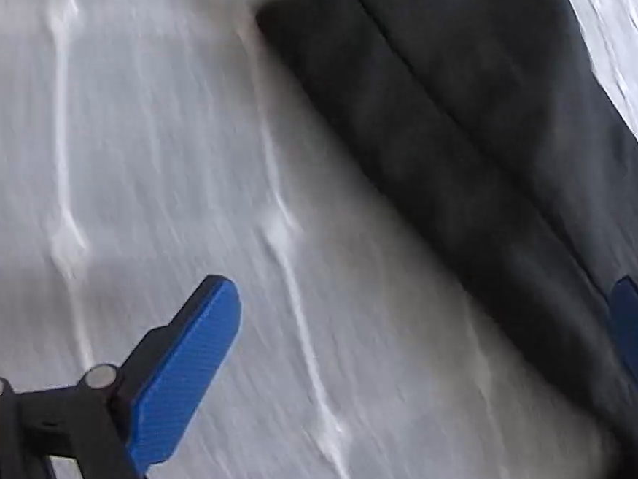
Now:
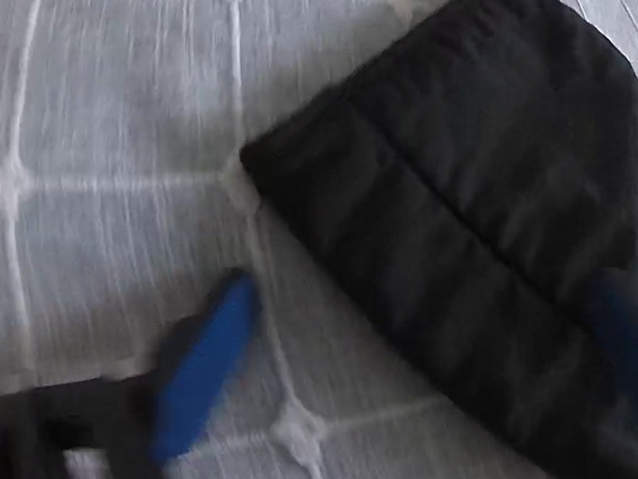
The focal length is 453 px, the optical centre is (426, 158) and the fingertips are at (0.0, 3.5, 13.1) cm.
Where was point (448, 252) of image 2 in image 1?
[405, 100]
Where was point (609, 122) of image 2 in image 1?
[539, 30]
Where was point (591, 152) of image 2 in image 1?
[521, 50]
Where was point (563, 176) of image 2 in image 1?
[496, 62]
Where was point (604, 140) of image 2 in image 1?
[532, 42]
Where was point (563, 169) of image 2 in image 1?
[497, 57]
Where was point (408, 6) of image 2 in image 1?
out of view
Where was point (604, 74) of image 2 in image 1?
out of view
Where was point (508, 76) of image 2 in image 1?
out of view
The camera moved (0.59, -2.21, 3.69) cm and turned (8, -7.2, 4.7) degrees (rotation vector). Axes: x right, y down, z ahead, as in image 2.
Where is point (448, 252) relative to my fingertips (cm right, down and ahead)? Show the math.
Match in image 1: (405, 100)
Lens distortion: small
Without the rotation = (405, 100) rotated by (-8, 7.2, -4.7) degrees = (460, 163)
Disparity in y = 163 − 252 = -89 px
Pixels from centre = 163 − 158 = 5 px
Depth = (focal length × move down − pixels from centre × move ahead) ÷ disparity = (453 × (-2.21) − 5 × 3.69) ÷ (-89) = (-1001.13 − 18.45) ÷ (-89) = -1019.58 ÷ (-89) = 11.5 cm
Right of the camera = (x − centre x) × depth ÷ focal length = (448 − 426) × 11.5 ÷ 453 = 0.6 cm
Down from the camera = (y − centre y) × depth ÷ focal length = (252 − 158) × 11.5 ÷ 453 = 2.4 cm
Offset = (right, down, depth) − fingertips = (0.6, 2.4, 11.5) − (0.0, 3.5, 13.1) = (0.6, -1.1, -1.6) cm
Between the fingers? maybe
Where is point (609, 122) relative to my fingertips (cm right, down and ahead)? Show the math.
Match in image 1: (539, 30)
Lens distortion: too large to triangulate
Estimated depth ≈ 16.9 cm
Right of the camera ≈ 7.3 cm
Down from the camera ≈ -1.4 cm
Offset = (right, down, depth) − fingertips = (7.3, -1.4, 16.9) − (0.0, 3.5, 13.1) = (7.3, -4.9, 3.8) cm
Between the fingers? no
